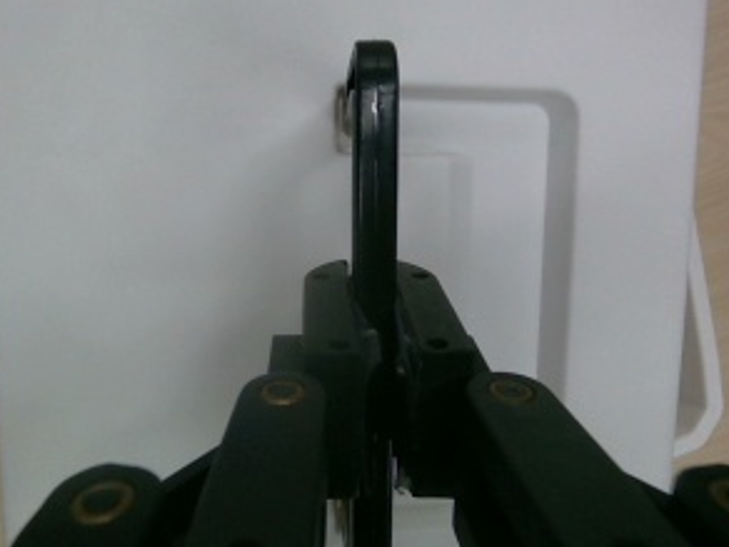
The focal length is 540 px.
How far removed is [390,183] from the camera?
3.51 inches

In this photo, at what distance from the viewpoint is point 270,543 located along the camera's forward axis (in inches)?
1.94

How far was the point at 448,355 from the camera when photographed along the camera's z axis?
3.14 inches

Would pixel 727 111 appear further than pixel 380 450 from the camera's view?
Yes

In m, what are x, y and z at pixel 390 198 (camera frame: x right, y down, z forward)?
(0.004, -0.012, 0.090)

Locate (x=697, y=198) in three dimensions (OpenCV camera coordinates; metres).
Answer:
(0.229, -0.052, 0.394)

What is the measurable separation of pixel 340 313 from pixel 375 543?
0.130 feet

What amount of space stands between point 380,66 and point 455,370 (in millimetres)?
48

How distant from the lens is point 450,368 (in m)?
0.08

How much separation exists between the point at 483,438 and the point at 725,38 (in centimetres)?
43.4

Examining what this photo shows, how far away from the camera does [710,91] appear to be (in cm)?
39.0

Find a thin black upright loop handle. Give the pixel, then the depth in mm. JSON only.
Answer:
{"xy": [373, 161], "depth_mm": 88}

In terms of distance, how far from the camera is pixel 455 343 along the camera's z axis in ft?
0.27

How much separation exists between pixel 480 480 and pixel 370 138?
53 millimetres

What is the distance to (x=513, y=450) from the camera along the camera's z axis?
6.4 centimetres

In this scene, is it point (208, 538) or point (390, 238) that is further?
point (390, 238)

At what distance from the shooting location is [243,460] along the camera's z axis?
0.195 feet

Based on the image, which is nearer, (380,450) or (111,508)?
(111,508)
